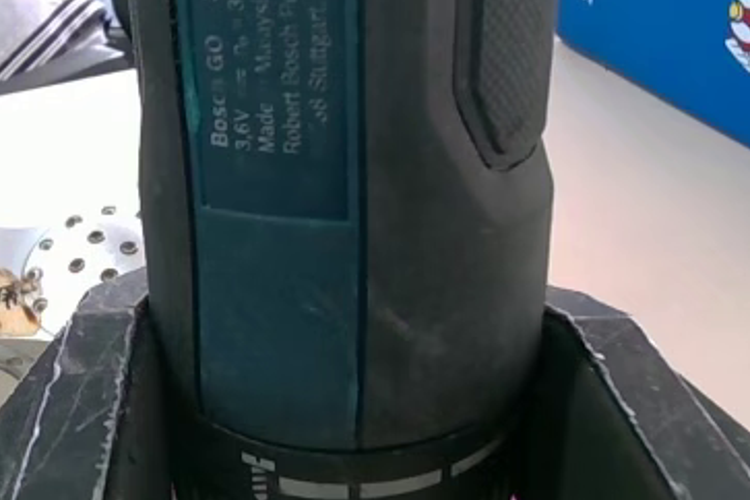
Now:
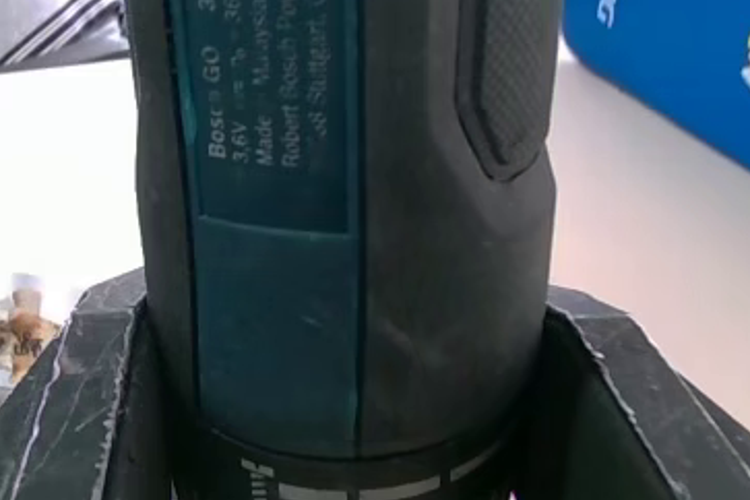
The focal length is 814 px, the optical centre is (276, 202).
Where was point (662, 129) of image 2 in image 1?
[650, 105]
